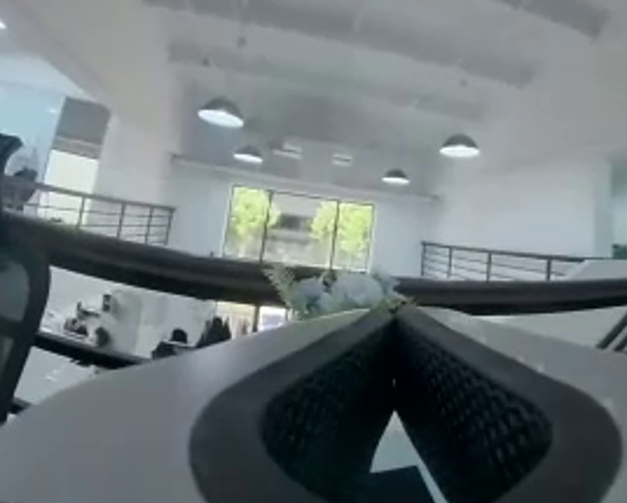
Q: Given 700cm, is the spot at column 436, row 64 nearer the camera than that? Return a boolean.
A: true
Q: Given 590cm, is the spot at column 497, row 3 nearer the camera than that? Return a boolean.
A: true
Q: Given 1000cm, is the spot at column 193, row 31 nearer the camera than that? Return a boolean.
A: true
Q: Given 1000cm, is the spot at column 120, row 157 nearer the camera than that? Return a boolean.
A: true
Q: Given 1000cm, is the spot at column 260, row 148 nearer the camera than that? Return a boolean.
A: true
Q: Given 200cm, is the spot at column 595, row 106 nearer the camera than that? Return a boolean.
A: false
